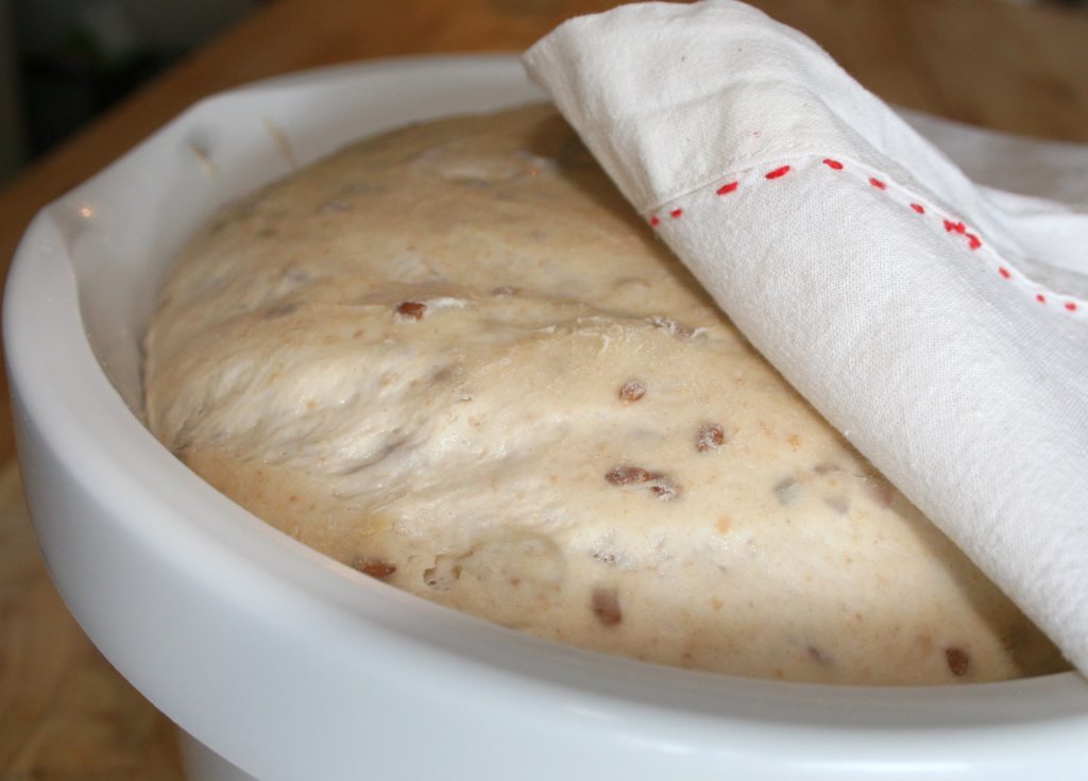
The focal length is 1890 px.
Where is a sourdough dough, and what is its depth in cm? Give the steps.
Position in the image: (544, 420)
Edges: (191, 243), (1053, 668)
Size in pixels = sqrt((1053 - 191)^2 + (668 - 243)^2) = 961 px
True size ≈ 18.5 cm
Distance from the camera = focal length * true size / size in pixels = 1890 * 18.5 / 961 = 36.4 cm
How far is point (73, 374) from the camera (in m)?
0.359
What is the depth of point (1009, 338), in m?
0.342
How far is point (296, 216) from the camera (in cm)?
42.2
